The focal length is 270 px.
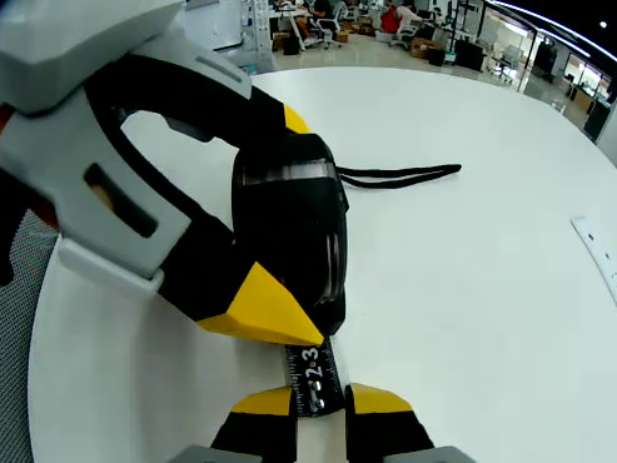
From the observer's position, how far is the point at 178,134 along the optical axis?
0.294 metres

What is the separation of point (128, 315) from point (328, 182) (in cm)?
15.6

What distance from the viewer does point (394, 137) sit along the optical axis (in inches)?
10.33

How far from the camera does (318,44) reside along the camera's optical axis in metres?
3.481

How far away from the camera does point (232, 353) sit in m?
0.129

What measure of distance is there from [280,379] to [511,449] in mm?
144

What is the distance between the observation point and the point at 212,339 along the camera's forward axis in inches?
5.27

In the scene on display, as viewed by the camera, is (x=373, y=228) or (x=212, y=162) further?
(x=212, y=162)

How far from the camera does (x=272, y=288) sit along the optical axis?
82mm

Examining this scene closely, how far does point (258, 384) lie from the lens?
118 millimetres

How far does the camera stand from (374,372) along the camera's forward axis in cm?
11.9

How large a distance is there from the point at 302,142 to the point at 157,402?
0.506ft

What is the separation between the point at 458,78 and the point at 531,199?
44.4 centimetres

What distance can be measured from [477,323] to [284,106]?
0.169 metres

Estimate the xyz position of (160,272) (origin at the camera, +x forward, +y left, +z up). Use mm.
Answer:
(61, 39, -10)

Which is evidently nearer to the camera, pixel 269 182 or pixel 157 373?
pixel 269 182

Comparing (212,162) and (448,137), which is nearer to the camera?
(212,162)

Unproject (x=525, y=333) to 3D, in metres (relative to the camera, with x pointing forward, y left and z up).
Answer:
(0.122, -0.143, -0.063)

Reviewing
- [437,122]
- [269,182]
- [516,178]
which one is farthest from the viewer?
[437,122]

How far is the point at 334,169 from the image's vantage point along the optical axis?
99mm

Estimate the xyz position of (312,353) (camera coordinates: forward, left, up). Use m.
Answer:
(0.118, -0.001, -0.058)

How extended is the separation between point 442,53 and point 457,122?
14.285ft

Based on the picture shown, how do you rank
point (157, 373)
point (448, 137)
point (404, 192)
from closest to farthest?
point (157, 373)
point (404, 192)
point (448, 137)
